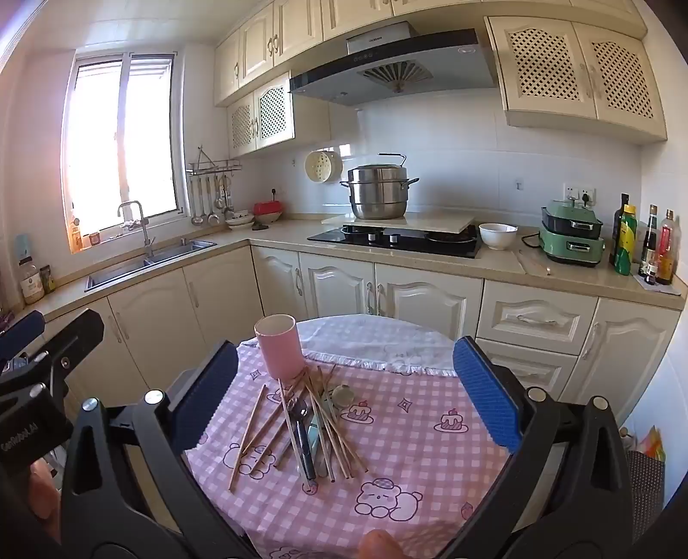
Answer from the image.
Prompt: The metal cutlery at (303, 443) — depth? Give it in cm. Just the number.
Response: 32

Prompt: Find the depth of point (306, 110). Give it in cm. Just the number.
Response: 138

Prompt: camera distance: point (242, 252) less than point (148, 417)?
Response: No

